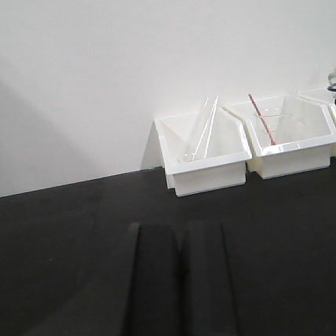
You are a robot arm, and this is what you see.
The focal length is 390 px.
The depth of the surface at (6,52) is 0.795 m.
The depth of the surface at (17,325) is 0.442 m.
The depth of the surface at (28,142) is 0.856 m.
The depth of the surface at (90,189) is 0.828 m.
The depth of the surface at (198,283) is 0.088 m.
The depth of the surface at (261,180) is 0.703 m.
